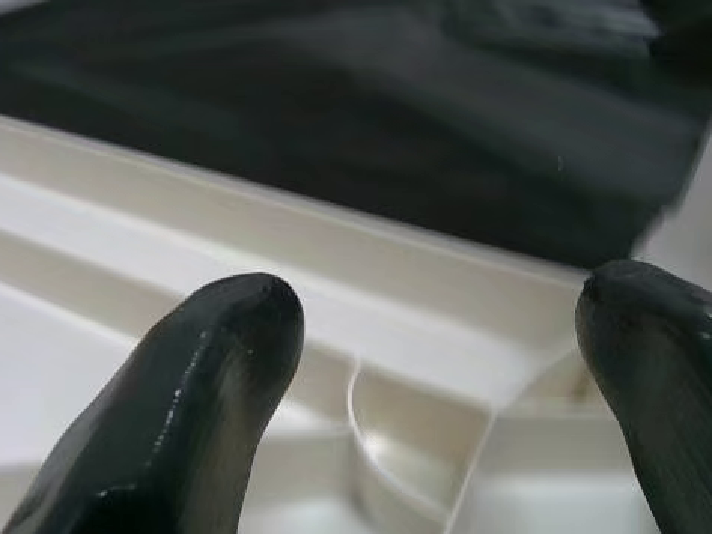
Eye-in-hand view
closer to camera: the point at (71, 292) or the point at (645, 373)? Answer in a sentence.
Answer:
In the depth comparison of the point at (71, 292) and the point at (645, 373), the closer one is the point at (645, 373).
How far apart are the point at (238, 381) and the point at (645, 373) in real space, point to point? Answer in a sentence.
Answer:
The point at (238, 381) and the point at (645, 373) are 5.2 cm apart.
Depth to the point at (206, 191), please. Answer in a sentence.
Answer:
The photo places the point at (206, 191) at a depth of 20.4 cm.
